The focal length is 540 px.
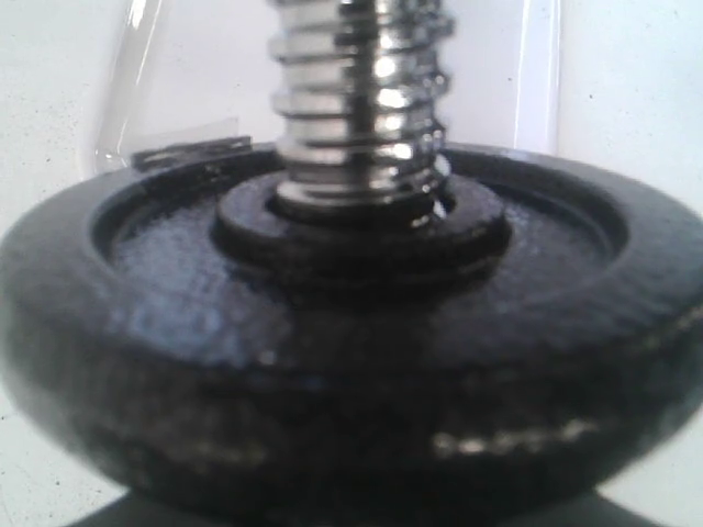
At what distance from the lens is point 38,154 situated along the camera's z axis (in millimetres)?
233

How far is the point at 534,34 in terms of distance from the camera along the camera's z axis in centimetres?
25.3

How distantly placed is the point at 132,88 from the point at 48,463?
0.513 feet

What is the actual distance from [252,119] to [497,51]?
11.6 centimetres

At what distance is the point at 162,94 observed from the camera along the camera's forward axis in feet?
0.784

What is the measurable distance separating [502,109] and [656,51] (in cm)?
8.1

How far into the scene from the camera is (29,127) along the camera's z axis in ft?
0.777

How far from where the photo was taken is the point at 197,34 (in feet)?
0.800

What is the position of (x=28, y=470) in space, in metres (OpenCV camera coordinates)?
(-0.122, 0.088, 0.208)

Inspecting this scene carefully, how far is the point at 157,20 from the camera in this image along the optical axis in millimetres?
246

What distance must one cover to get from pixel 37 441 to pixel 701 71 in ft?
1.072

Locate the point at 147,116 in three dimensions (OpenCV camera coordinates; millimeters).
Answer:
(-88, -53, 236)

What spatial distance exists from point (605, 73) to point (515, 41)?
4.4 centimetres

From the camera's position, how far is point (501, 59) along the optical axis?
249 millimetres

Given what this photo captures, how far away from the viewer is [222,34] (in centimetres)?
24.5

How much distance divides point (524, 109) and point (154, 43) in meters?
0.169

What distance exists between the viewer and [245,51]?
24.4 centimetres

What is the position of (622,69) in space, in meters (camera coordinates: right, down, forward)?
(0.126, -0.078, 0.253)
